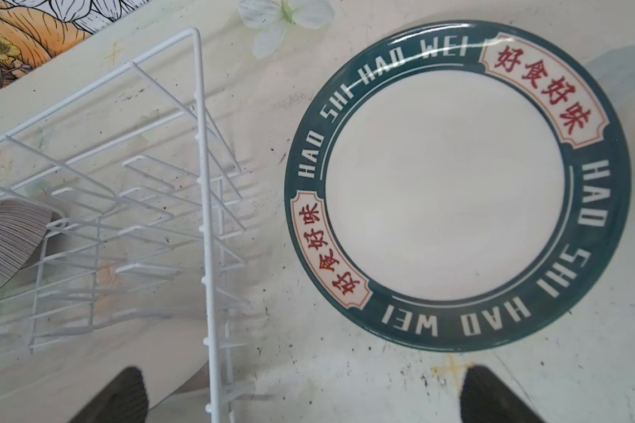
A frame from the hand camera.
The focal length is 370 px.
the green-rimmed plate at (445,191) lateral position vs fingertips:
Right: 4 inches
the green-rimmed plate at (445,191) camera range:
10 inches
